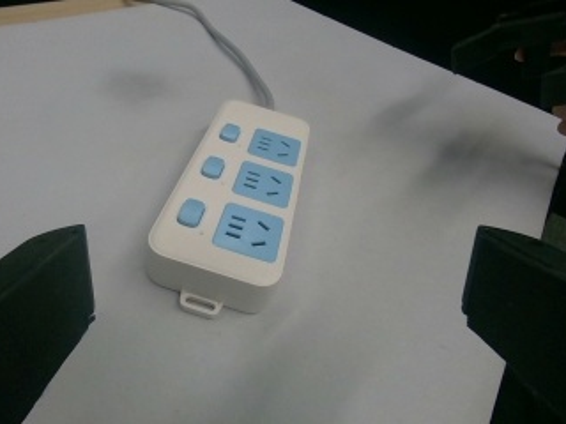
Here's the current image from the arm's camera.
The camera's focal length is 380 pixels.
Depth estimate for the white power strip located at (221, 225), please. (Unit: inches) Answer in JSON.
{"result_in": 8.1}
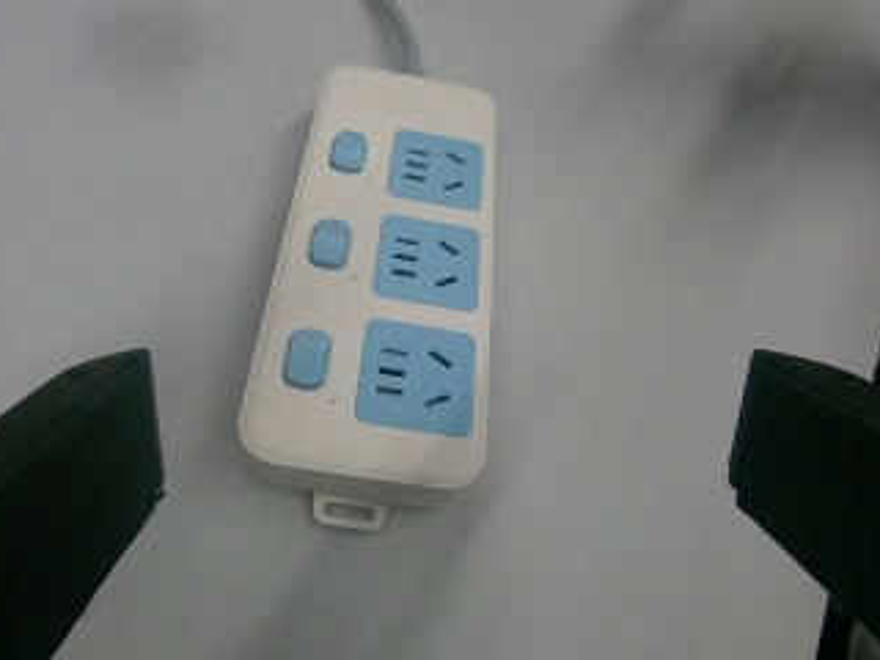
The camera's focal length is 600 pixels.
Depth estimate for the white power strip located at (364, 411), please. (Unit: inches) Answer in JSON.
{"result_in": 6.7}
